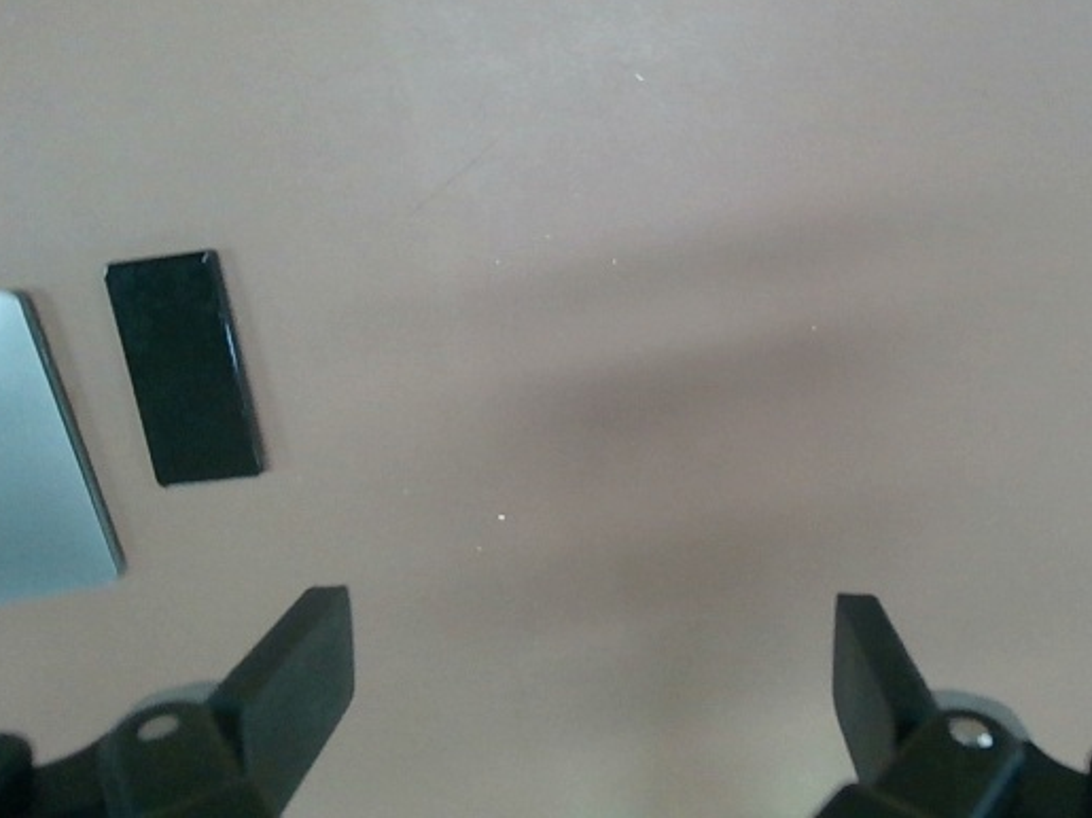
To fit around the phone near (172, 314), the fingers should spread 77 millimetres.
